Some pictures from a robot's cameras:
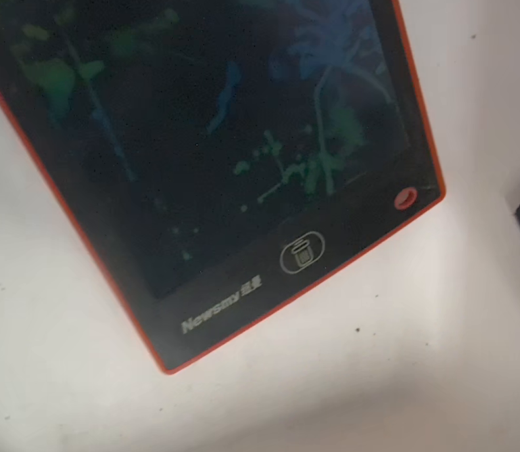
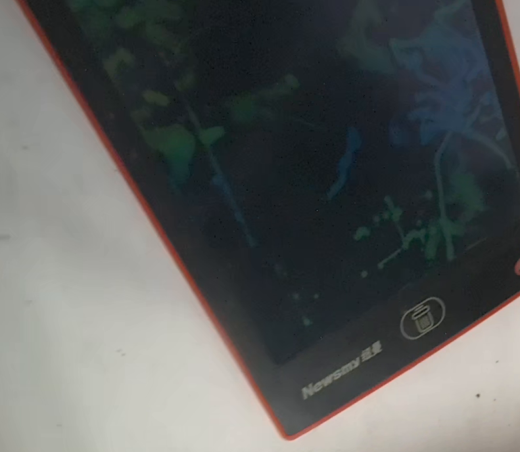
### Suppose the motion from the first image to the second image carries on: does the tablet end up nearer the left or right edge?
Right

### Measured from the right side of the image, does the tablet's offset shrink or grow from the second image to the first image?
Grow

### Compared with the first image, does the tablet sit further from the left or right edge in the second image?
Left

